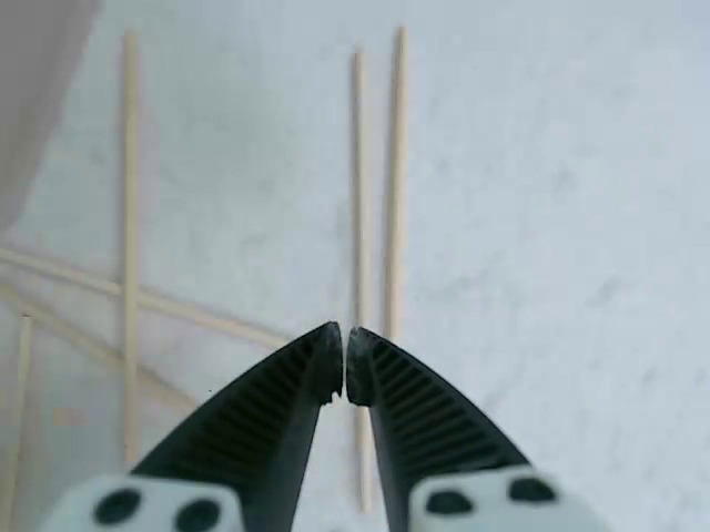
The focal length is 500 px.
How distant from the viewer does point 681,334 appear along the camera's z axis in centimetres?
21.3

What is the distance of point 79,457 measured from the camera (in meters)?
0.213

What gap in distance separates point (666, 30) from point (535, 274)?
4.17 inches

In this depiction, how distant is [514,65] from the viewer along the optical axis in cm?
19.4

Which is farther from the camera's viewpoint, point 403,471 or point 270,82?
point 270,82

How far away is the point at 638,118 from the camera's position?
198 millimetres

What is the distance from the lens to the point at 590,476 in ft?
0.728

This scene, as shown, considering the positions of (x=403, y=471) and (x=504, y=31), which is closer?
(x=403, y=471)

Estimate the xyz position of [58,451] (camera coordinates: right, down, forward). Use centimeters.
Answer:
(-13.0, 7.9, 21.2)

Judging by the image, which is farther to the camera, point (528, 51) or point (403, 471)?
point (528, 51)

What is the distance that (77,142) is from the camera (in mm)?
194

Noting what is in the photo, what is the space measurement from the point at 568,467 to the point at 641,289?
83 millimetres

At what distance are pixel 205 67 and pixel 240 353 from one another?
0.373ft

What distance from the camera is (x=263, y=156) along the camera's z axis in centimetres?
19.7

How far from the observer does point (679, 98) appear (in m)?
0.197

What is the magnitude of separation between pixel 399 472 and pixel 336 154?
13.8 cm

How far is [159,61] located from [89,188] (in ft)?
0.185

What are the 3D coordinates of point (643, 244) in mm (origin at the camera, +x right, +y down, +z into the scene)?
(115, -9, 207)

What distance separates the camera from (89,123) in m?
0.193

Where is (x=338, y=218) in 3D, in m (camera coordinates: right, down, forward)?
(-0.011, -0.019, 0.202)

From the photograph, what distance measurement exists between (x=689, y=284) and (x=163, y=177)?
0.219m
